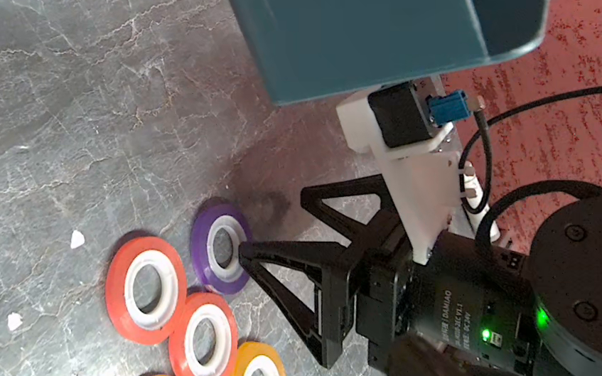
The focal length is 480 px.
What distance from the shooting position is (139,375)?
27.5 centimetres

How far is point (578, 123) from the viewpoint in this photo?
0.743 metres

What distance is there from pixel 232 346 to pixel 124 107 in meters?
0.158

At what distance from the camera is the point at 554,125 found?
75.5 centimetres

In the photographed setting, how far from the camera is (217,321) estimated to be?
321 millimetres

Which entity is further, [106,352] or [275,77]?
[106,352]

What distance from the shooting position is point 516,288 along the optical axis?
29.5 centimetres

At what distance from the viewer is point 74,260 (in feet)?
0.803

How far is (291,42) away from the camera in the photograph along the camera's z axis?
0.136 m

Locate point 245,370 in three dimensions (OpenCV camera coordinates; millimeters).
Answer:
(-39, 108, 336)

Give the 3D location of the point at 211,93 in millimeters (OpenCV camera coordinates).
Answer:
(-65, -64, 347)

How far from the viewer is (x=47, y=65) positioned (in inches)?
9.32

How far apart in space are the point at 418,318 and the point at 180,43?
21.4 centimetres

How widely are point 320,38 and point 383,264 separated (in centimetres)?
18.1

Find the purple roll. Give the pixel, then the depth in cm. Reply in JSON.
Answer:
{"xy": [202, 259], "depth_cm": 31.6}

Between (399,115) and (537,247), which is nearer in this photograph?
(537,247)

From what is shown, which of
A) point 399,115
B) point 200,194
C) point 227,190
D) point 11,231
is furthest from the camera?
point 227,190

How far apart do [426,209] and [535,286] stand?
81 millimetres
